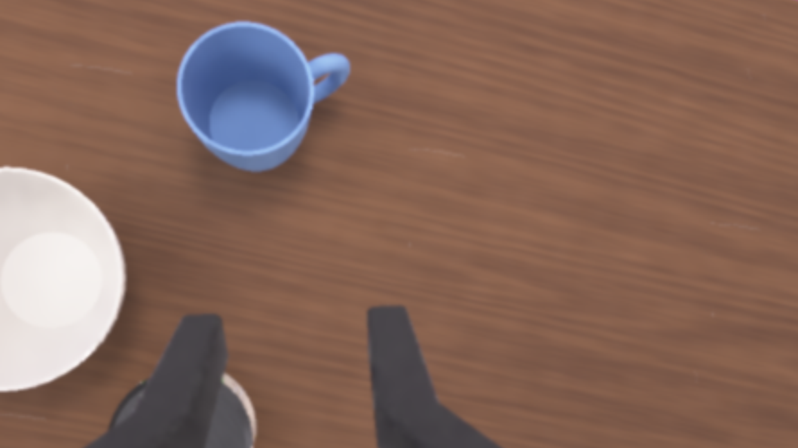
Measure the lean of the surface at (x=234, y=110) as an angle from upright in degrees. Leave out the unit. 90
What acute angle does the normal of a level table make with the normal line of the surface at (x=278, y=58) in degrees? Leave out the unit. 87
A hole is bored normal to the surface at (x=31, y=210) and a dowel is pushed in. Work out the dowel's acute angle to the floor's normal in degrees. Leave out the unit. 56
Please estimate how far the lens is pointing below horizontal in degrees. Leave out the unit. 77
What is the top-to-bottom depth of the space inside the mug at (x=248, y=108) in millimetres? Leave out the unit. 65
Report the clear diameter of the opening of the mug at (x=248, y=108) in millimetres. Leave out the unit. 69
